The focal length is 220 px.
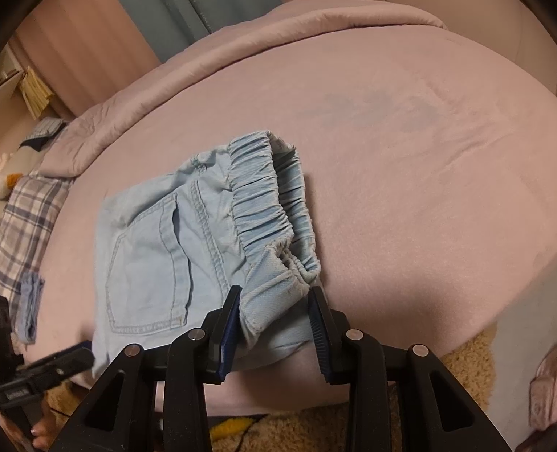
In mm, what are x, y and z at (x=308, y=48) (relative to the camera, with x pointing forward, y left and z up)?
(394, -68, 411)

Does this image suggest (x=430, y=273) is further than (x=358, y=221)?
No

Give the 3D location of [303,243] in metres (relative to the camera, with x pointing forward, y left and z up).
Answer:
(0.130, -0.015, -0.010)

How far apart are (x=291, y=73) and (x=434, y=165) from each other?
0.990 ft

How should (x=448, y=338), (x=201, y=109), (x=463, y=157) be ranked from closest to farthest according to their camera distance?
(x=448, y=338) < (x=463, y=157) < (x=201, y=109)

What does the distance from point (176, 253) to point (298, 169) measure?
0.103 m

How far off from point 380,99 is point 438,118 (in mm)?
69

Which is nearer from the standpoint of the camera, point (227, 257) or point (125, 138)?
point (227, 257)

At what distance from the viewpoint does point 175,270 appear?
0.478ft

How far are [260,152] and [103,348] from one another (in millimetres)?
240

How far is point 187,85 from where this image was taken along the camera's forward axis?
53.7 cm

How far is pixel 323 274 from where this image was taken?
0.128m

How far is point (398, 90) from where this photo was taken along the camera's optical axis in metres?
0.202

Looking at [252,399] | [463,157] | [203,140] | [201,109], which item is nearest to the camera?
[252,399]

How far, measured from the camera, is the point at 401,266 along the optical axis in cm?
11.2

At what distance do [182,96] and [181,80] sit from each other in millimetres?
76

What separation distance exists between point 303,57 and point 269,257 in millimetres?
451

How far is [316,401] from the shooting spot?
0.302ft

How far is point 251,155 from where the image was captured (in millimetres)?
124

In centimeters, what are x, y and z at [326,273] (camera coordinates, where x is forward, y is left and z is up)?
(12.7, -2.8, -2.8)

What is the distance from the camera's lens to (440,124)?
0.155 m

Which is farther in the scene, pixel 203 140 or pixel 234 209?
pixel 203 140

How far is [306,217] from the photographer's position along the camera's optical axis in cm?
13.6
